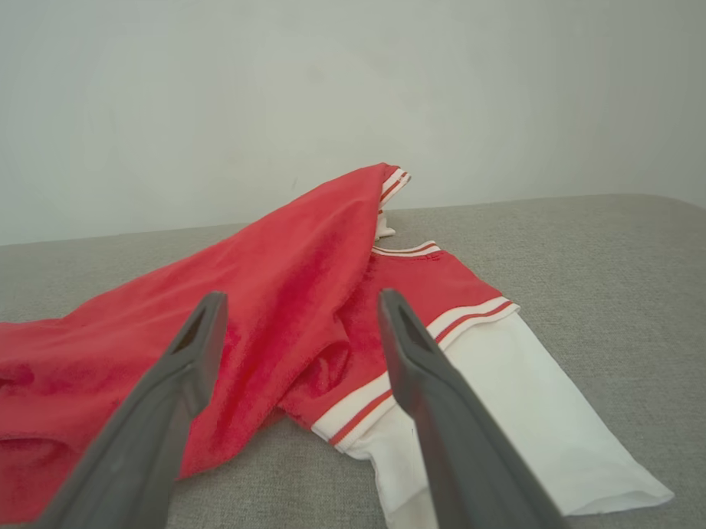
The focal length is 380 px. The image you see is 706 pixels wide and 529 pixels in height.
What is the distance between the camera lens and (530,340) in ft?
0.743

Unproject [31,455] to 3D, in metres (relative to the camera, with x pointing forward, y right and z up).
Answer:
(0.153, -0.150, -0.089)

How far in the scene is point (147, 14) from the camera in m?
0.501

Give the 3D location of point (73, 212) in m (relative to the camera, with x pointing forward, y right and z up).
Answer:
(0.629, -0.498, 0.095)

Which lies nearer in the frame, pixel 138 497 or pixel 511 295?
pixel 138 497

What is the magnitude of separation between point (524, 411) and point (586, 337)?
0.081m

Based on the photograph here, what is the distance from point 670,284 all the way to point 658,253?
0.048m

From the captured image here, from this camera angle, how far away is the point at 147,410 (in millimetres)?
65

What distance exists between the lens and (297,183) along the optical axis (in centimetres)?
60.0

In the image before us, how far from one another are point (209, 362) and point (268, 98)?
0.536m

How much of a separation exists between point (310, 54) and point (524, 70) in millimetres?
284

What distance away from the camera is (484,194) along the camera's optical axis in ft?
1.972

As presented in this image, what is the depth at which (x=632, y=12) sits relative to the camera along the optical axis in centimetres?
49.5

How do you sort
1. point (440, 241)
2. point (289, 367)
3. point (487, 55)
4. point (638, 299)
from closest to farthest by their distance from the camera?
point (289, 367) → point (638, 299) → point (440, 241) → point (487, 55)

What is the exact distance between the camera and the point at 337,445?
16.9 centimetres

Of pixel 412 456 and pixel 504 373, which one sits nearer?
pixel 412 456

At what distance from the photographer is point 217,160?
58.6 centimetres

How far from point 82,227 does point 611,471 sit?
784 millimetres

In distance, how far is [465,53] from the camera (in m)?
0.520

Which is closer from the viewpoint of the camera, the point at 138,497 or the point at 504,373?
the point at 138,497

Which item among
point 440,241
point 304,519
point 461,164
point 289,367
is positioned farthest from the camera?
point 461,164

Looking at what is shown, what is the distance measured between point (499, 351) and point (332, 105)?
44.6cm

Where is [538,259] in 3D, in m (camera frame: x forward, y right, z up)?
(0.318, 0.149, 0.004)
